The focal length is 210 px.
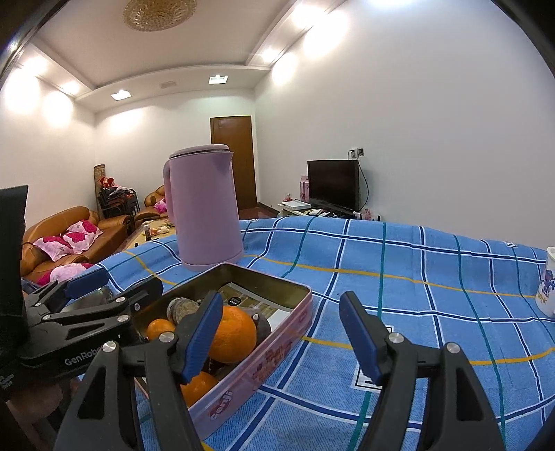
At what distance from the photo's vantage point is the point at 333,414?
12.6cm

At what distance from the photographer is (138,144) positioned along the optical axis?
129.40 inches

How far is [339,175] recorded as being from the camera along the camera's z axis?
72.43 inches

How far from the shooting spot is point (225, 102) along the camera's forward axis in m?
3.744

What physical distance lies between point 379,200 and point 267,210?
9.156 ft

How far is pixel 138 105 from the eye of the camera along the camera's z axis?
3.021 metres

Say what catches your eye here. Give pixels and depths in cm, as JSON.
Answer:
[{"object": "orange", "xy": [232, 333], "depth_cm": 14.2}]

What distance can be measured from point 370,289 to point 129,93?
4.776m

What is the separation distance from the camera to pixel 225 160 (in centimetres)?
35.1

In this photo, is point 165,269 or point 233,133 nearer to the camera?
point 165,269

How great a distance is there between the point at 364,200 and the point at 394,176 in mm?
407

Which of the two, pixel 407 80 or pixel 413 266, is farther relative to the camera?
pixel 407 80

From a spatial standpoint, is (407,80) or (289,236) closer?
(289,236)

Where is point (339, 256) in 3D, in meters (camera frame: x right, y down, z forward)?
(0.105, 0.031, 0.366)

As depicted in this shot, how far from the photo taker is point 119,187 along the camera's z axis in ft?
10.001

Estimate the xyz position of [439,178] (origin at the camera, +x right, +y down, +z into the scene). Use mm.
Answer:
(1047, -401, 1068)

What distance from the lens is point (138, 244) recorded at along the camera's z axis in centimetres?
150.0

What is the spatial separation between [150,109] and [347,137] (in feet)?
12.993
